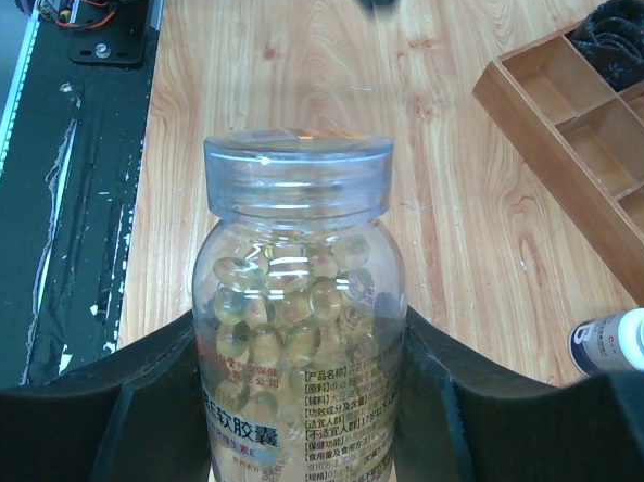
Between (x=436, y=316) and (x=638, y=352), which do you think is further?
(x=436, y=316)

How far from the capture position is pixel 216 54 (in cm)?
43.9

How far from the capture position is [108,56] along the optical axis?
1.373 feet

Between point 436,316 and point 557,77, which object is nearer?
point 436,316

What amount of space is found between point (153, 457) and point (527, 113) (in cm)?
42.0

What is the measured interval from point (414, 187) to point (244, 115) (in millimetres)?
180

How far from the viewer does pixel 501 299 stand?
0.373m

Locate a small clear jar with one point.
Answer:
(297, 315)

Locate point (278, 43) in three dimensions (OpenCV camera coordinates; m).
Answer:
(-0.046, -0.210, 0.451)

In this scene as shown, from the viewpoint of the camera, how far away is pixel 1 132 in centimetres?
38.5

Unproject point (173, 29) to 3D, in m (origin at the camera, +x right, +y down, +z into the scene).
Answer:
(-0.157, -0.223, 0.446)

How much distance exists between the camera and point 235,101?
1.382 feet

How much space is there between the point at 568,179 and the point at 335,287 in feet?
1.273

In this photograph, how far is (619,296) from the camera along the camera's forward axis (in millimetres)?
383

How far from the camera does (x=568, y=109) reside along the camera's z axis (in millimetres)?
447

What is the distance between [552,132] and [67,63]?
1.531 feet

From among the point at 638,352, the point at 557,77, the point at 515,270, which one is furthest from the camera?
the point at 557,77

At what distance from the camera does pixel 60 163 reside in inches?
14.95
